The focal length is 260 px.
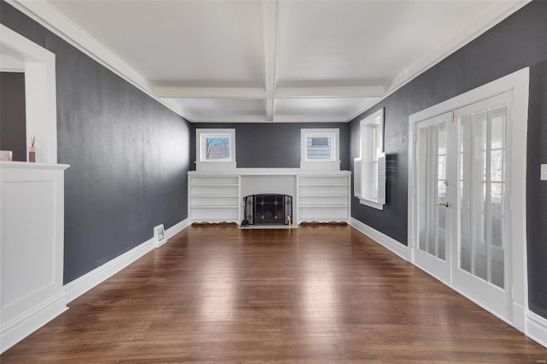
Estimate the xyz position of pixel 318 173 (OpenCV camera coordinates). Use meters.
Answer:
(1.15, -0.21, 6.72)

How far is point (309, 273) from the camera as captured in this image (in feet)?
11.1

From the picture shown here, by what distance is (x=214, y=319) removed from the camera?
229 cm

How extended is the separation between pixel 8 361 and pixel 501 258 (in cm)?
388

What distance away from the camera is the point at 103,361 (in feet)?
5.88

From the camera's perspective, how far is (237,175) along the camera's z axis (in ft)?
22.1

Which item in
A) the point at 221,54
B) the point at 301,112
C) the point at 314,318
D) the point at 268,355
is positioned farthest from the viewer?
the point at 301,112

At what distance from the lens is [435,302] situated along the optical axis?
2.61 m

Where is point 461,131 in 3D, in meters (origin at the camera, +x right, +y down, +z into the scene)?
(2.01, -0.54, 2.81)

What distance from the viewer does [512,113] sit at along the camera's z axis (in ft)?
7.14

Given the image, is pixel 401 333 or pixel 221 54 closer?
pixel 401 333

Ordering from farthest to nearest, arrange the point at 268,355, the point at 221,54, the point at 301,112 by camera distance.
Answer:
the point at 301,112, the point at 221,54, the point at 268,355

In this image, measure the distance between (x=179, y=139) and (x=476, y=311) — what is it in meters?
5.73

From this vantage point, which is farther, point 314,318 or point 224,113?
point 224,113

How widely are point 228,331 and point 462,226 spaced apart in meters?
2.58

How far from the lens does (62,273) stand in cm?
248

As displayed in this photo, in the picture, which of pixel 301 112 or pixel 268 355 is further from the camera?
pixel 301 112

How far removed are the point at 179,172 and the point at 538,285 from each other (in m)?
5.85

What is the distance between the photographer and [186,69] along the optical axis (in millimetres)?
3789

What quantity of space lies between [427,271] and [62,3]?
190 inches

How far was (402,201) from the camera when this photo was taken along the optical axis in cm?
396

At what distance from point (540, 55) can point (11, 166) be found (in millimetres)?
3999

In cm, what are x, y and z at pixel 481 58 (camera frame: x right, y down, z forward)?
(200, -119, 253)
